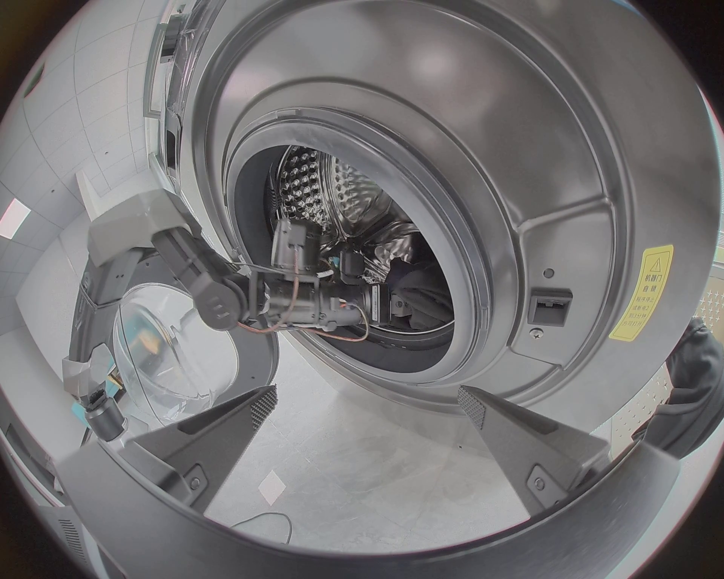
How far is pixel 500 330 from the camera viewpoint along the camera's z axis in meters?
0.110

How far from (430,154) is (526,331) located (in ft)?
0.373

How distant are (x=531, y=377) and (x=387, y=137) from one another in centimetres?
18.8

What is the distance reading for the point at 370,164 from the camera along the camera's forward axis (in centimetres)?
8.4

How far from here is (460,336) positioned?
0.409 ft

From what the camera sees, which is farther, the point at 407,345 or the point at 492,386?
the point at 407,345

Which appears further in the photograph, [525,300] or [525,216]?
[525,300]

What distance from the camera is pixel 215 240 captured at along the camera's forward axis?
31.6cm

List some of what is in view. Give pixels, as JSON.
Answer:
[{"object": "machine", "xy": [365, 391]}]

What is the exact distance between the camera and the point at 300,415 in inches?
21.85

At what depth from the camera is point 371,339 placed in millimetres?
330

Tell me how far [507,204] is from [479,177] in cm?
1.7

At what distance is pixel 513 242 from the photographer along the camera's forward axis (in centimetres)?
7.6

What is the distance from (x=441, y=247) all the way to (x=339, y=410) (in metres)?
0.582

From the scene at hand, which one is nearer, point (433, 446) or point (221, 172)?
point (221, 172)

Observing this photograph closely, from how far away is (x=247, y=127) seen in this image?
0.357 feet

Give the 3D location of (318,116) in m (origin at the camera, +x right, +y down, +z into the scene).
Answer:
(-0.022, -0.087, 0.078)

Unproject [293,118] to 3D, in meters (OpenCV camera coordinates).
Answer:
(-0.039, -0.096, 0.085)
